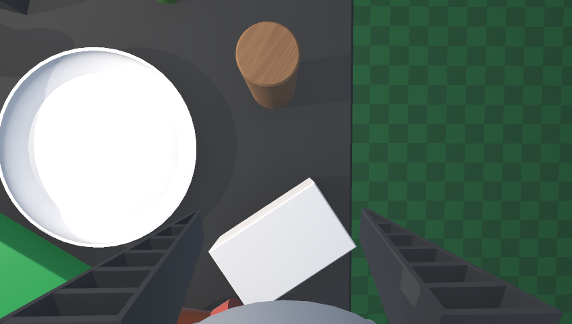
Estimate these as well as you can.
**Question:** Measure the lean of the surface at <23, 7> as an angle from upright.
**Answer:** 0°

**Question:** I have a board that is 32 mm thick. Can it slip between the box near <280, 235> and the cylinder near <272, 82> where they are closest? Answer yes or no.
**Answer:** yes

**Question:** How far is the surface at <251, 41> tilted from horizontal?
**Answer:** 0°

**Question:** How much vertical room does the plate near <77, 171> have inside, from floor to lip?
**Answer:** 8 mm

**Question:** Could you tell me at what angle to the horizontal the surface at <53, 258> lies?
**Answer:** 90°

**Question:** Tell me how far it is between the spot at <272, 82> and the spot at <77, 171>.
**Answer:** 161 mm

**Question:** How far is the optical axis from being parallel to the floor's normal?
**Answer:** 2°

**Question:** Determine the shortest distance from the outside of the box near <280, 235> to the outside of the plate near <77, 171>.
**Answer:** 35 mm

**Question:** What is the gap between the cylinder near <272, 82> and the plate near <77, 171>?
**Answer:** 44 mm

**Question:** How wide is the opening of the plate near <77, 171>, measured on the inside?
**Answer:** 131 mm

